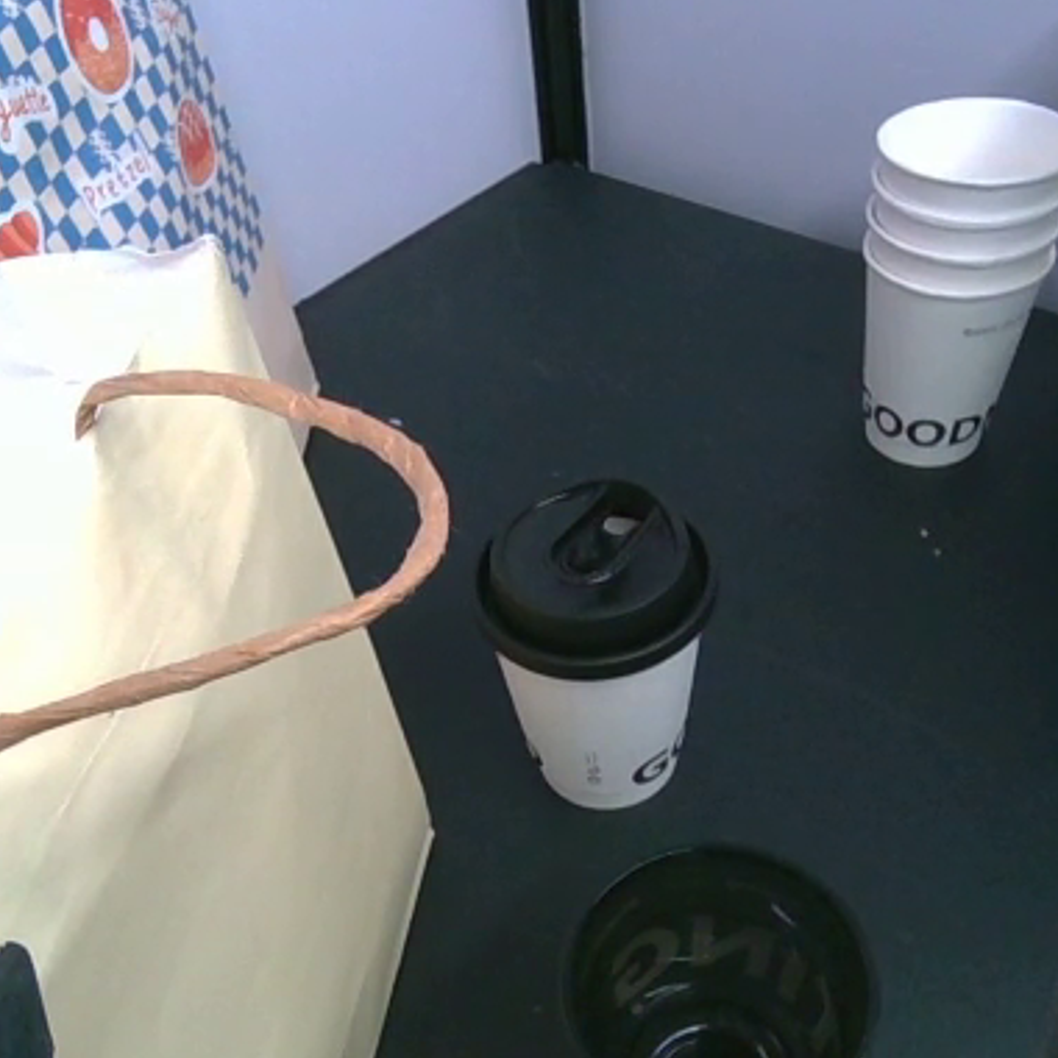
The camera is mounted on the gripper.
**Question:** what depth is the lidless black cup located at (719, 987) at
Options: 73.5 centimeters | 37.7 centimeters | 143.1 centimeters | 19.4 centimeters
**Answer:** 37.7 centimeters

**Question:** What's the actual width across the black lid located at (597, 586)?
Options: 8.3 centimeters | 25.6 centimeters | 17.6 centimeters | 12.1 centimeters
**Answer:** 8.3 centimeters

**Question:** Which one's nearer, the black lid located at (597, 586) or the cream bag?
Options: the cream bag | the black lid
**Answer:** the cream bag

